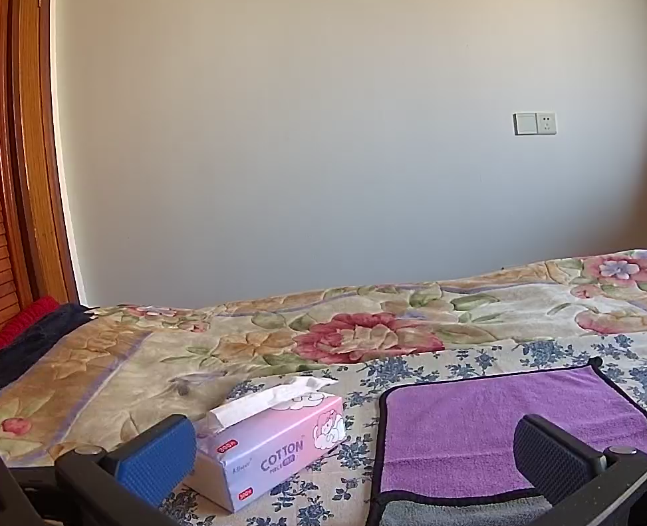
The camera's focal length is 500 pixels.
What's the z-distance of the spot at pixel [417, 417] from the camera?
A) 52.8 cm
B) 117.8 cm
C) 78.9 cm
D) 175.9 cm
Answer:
A
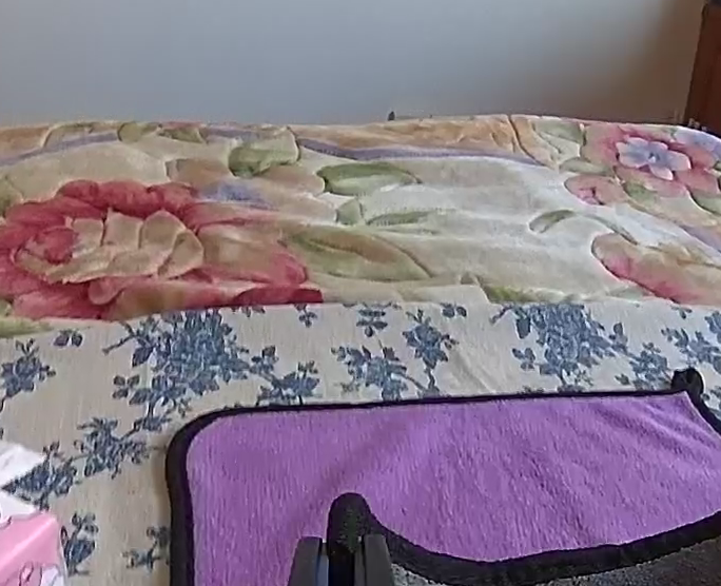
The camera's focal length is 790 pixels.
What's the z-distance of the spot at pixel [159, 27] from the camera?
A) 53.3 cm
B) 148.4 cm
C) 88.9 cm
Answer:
B
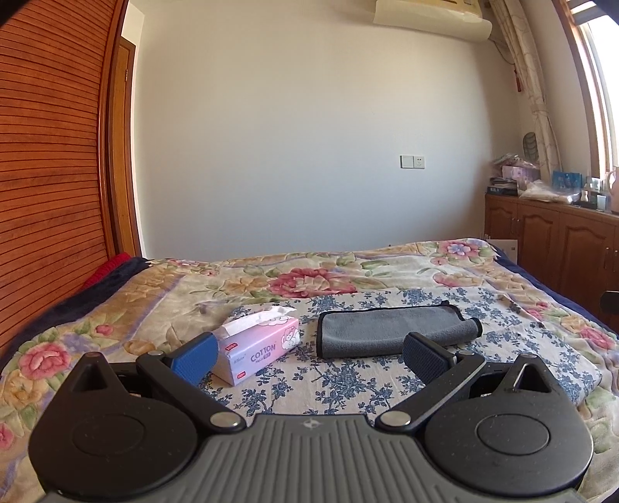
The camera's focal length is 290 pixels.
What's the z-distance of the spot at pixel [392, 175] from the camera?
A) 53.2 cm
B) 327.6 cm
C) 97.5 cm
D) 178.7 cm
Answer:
D
